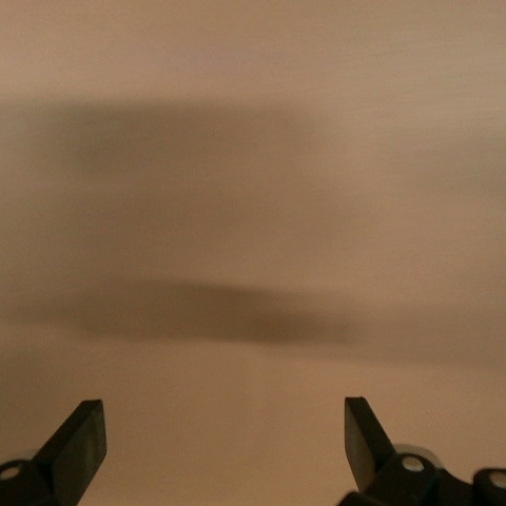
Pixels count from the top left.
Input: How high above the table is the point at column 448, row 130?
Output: About 0.0 centimetres
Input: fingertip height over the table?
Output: About 6.9 centimetres
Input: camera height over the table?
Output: About 20.5 centimetres
